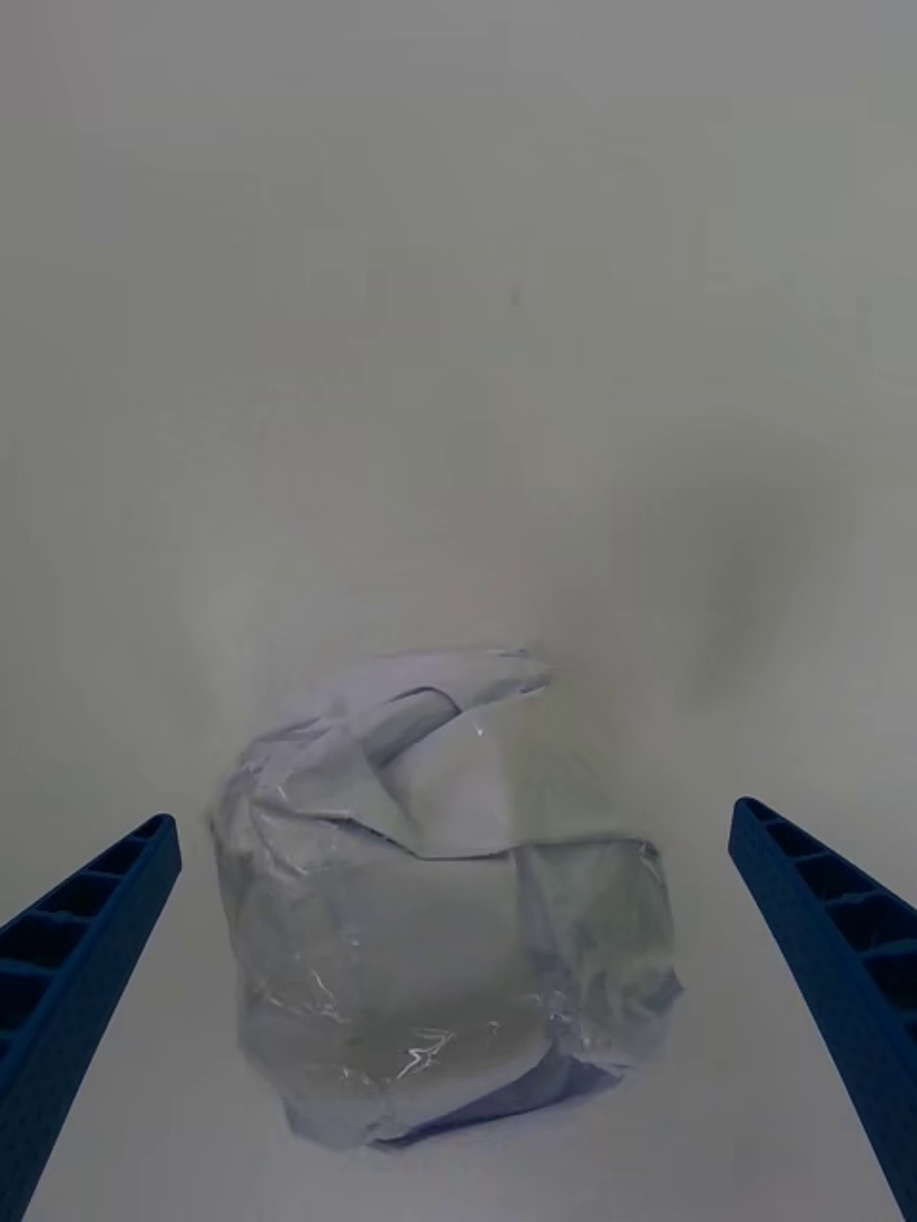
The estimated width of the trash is six centimetres.
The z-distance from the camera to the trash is nine centimetres.
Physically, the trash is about nine centimetres in length.
